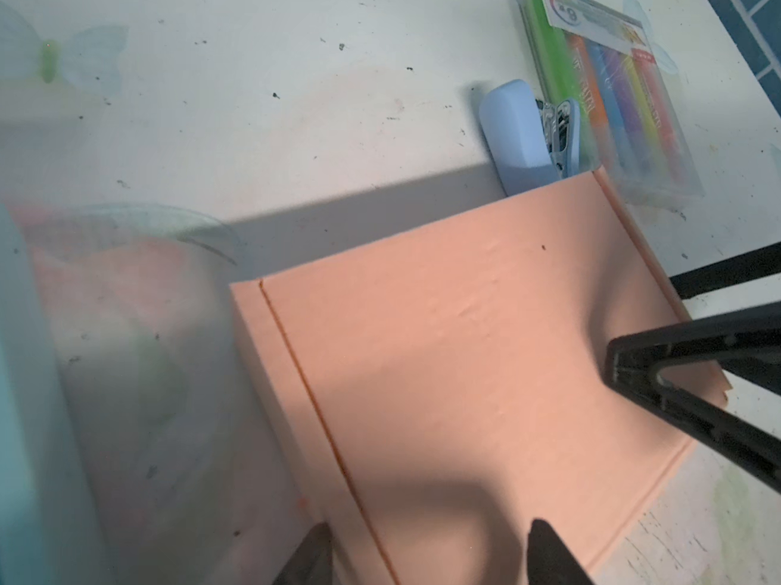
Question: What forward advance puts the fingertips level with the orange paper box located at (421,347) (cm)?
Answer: About 3.0 cm.

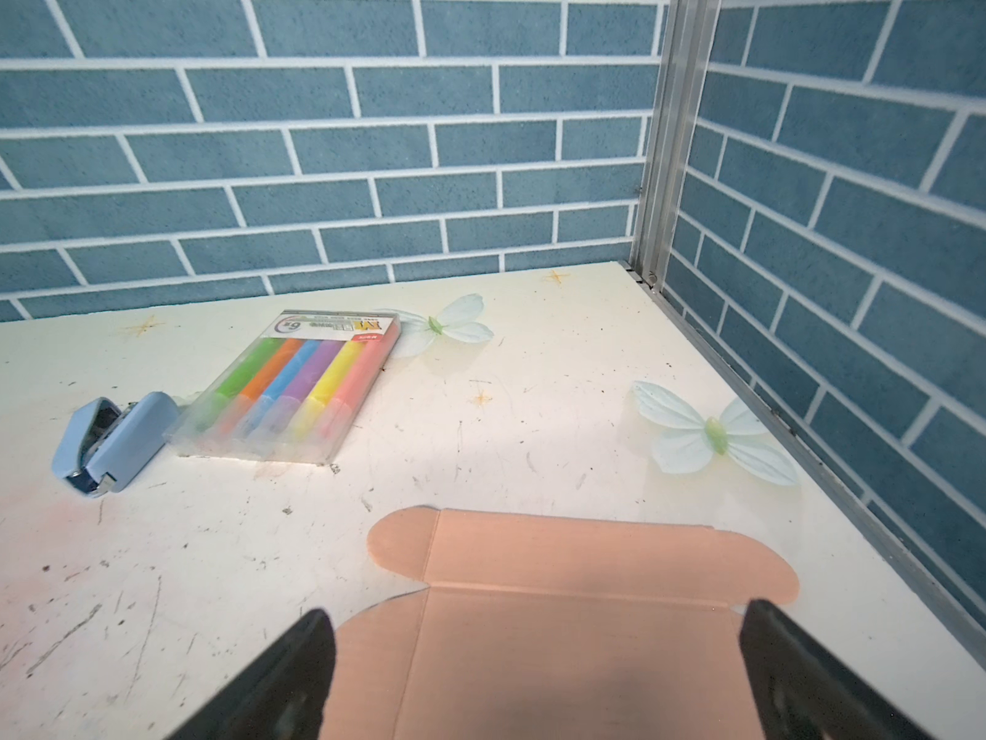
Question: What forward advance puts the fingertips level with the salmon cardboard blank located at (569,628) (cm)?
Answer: About 5.9 cm.

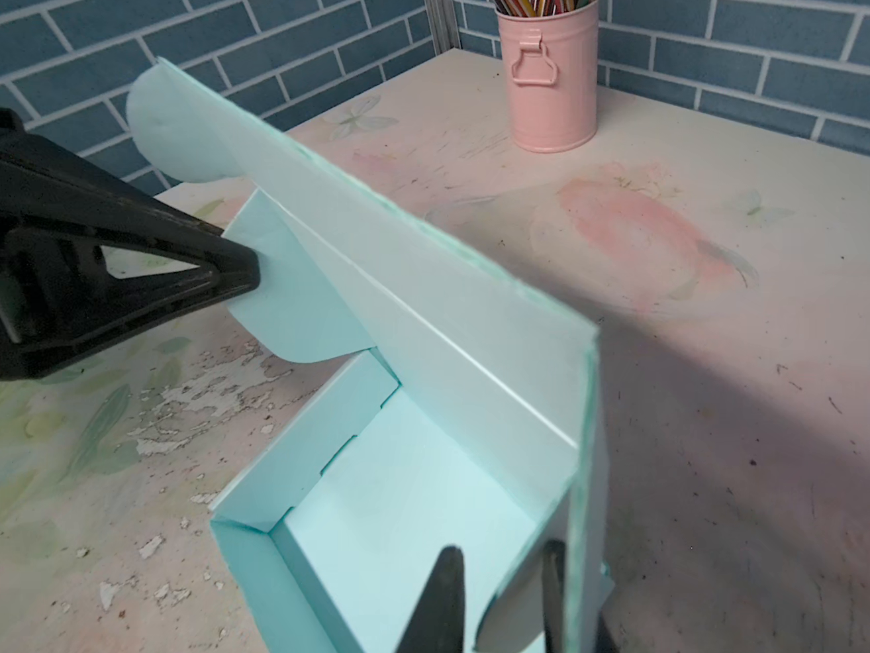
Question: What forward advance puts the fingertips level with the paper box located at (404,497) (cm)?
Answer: About 11.1 cm.

